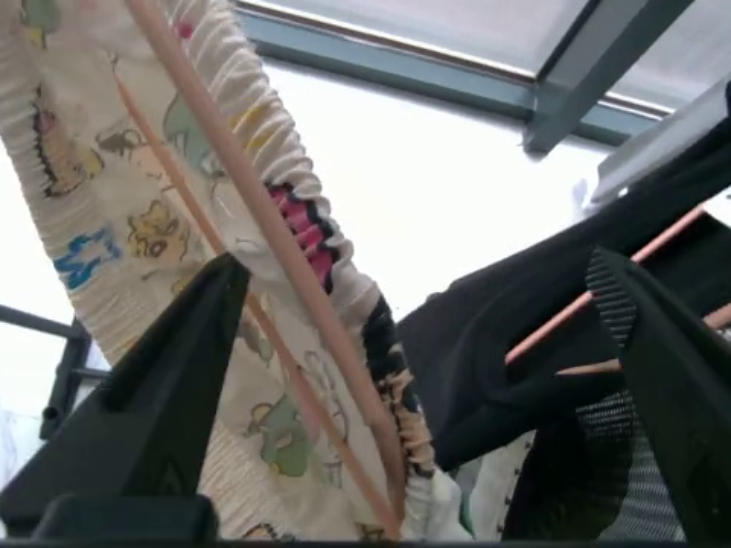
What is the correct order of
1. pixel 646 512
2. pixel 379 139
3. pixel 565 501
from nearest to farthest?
1. pixel 646 512
2. pixel 565 501
3. pixel 379 139

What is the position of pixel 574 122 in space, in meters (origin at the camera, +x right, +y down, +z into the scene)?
(0.495, -0.358, 1.144)

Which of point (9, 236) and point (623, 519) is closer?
point (623, 519)

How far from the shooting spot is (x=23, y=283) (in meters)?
1.04

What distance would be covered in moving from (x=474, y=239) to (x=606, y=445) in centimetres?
54.2

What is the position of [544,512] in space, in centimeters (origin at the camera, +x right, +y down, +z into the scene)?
(37.9, 50.5, 102.4)

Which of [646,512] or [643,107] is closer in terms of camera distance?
[646,512]

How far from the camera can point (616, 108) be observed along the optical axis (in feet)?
4.19

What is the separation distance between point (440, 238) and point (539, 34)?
0.52 metres

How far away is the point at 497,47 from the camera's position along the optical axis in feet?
3.85

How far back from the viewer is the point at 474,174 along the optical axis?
4.109 feet

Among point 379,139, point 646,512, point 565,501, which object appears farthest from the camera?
point 379,139

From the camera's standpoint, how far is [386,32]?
1195 millimetres

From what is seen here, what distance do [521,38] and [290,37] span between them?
557 millimetres

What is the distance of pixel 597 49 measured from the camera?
0.96 meters

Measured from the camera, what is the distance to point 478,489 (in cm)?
71.3

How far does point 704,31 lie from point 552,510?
1.04m

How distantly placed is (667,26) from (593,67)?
16.2cm

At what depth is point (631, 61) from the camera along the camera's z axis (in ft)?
3.04

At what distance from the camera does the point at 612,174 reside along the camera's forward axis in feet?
3.90

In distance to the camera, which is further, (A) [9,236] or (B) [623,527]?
(A) [9,236]

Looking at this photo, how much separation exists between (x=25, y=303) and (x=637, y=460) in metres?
1.28

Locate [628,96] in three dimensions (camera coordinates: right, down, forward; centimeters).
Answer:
(67.9, -45.9, 124.4)
